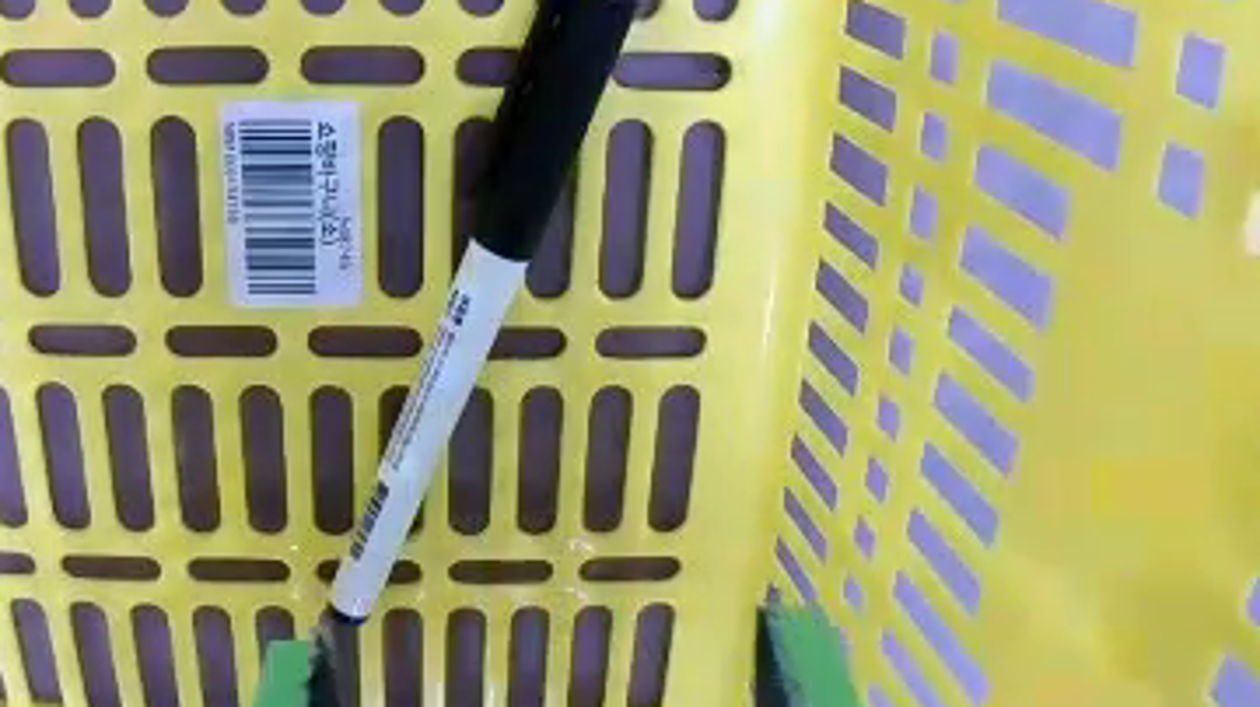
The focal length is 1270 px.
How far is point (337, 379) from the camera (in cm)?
24.1
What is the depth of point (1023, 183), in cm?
15.7
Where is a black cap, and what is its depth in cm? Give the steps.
Pixel: (572, 47)
Endpoints: (504, 101), (586, 132)
Apparent size = sqrt((586 - 504)**2 + (132 - 101)**2) = 88 px
Actual size ~ 1.5 cm
Distance = focal length * actual size / apparent size = 1270 * 1.5 / 88 = 21.6 cm
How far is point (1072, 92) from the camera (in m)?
0.145
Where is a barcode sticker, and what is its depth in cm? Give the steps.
Pixel: (292, 152)
Endpoints: (294, 106), (294, 306)
Apparent size = 306 - 106 = 200 px
Actual size ~ 3.8 cm
Distance = focal length * actual size / apparent size = 1270 * 3.8 / 200 = 24.1 cm
